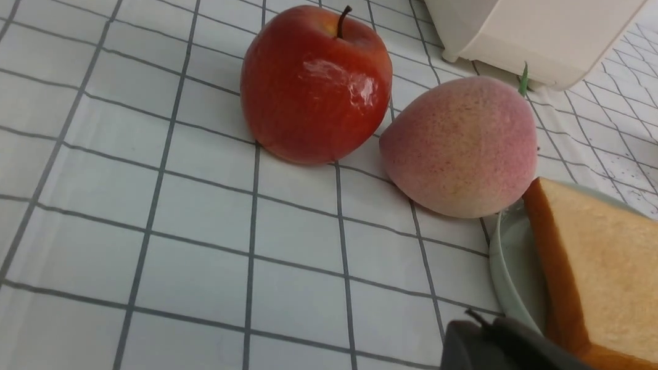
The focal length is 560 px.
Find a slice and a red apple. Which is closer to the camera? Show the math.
Slice: at (597, 242), depth ≈ 29.3 cm
Red apple: at (317, 68), depth ≈ 24.5 cm
Comparison: 24.5 < 29.3
Closer: red apple
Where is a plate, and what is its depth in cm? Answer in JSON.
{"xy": [514, 262], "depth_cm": 29.5}
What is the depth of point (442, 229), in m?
0.302
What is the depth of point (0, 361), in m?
0.179
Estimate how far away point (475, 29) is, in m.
0.416
